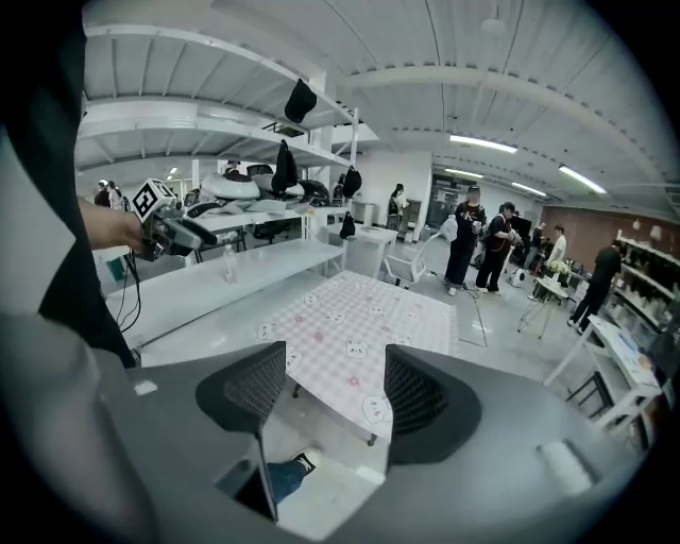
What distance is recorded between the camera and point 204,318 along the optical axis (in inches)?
42.98

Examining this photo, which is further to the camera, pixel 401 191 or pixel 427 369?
pixel 401 191

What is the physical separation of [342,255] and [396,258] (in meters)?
0.558

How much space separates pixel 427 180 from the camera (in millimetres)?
3840

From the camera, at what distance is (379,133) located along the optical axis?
2746mm

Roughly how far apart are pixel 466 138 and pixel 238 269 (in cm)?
353.2

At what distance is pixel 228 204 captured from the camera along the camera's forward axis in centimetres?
68.7

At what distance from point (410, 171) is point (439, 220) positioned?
2095 mm

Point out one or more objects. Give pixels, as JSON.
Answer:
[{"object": "clear bottle", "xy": [228, 267]}]

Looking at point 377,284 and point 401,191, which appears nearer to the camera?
point 377,284

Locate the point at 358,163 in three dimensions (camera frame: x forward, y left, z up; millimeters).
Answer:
(4437, -613, 3204)

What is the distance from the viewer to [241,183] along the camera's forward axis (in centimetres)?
74.1

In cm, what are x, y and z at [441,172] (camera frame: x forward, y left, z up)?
(431.9, -337.4, 310.8)

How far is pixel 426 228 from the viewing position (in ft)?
15.575

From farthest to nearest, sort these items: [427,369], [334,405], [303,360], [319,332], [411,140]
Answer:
[411,140] > [319,332] > [303,360] > [334,405] > [427,369]

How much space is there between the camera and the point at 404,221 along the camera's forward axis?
4.419 metres

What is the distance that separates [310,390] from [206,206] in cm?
80.4

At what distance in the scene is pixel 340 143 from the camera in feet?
11.506
